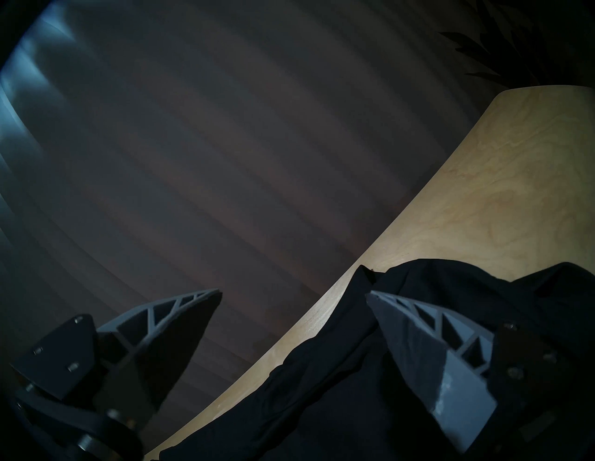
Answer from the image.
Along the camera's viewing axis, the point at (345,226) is 869 mm out.
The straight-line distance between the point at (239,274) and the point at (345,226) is 461 mm.
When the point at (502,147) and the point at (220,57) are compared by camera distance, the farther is the point at (220,57).
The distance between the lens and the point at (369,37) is 670 mm.
